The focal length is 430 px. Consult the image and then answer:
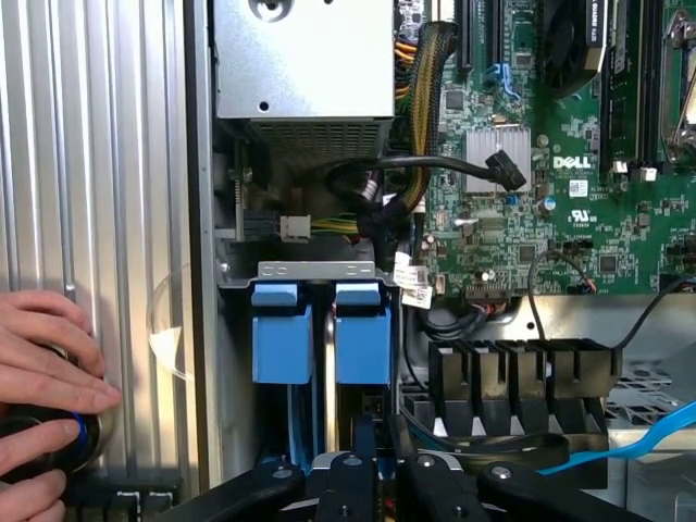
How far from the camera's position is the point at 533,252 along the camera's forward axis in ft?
0.999

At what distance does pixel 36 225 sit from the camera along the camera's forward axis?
32.4 cm

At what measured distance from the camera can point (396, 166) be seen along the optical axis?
0.721 feet

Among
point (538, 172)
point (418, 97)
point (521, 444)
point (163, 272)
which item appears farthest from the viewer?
point (163, 272)

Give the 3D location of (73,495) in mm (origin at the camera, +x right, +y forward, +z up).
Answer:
(-202, 313, -170)

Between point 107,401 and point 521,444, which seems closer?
point 521,444

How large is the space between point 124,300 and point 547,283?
0.317m

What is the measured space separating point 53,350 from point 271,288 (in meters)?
0.226

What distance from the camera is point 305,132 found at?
0.552ft

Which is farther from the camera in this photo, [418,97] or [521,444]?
[418,97]

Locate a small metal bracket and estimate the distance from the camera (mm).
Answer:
(315,269), 165 mm

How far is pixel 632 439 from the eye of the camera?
0.232 m

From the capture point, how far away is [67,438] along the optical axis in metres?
0.289

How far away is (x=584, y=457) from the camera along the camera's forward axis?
0.191m

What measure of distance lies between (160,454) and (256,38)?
1.032 feet

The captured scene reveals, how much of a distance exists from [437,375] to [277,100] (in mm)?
165

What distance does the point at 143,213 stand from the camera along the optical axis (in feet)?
1.063

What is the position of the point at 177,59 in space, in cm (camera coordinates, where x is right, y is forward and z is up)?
(-12.6, 31.7, 15.4)
